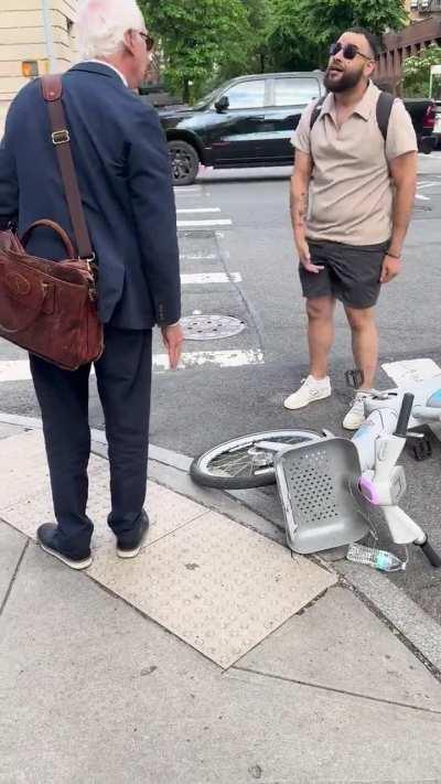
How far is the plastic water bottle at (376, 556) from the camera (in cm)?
284.6
